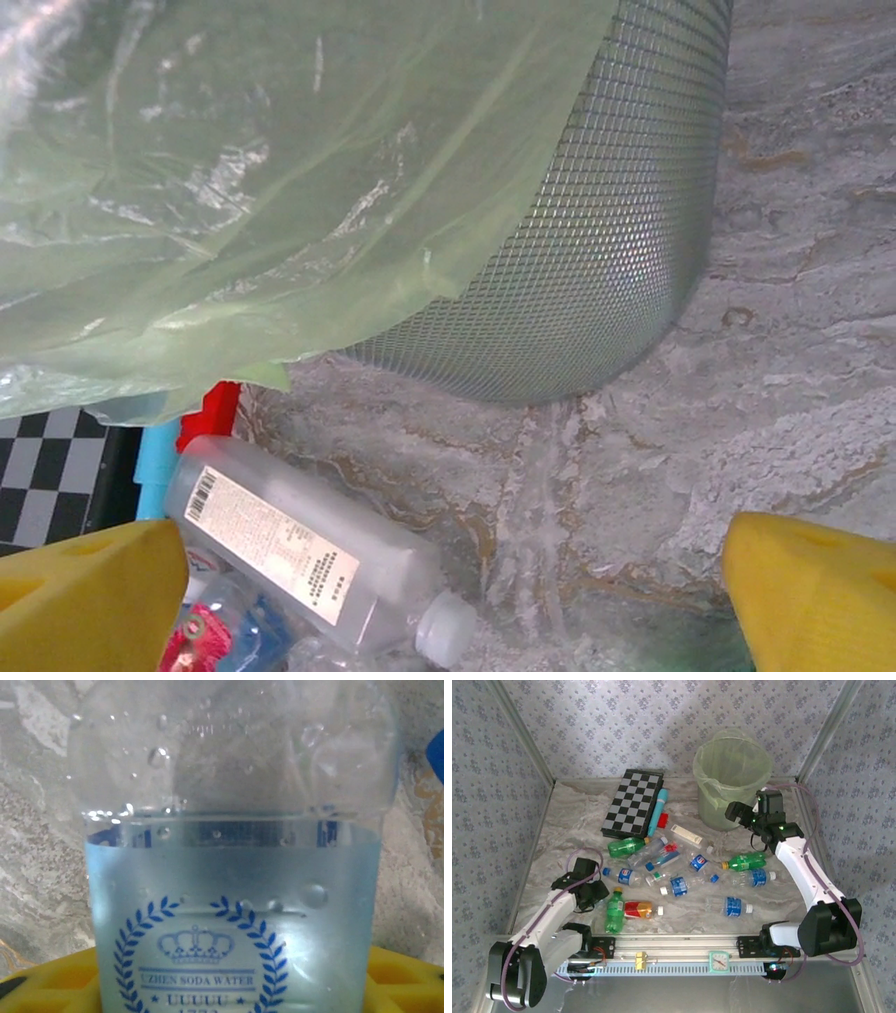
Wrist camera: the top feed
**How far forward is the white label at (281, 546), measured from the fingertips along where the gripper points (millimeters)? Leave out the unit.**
143

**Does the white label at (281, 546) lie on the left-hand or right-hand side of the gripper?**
left

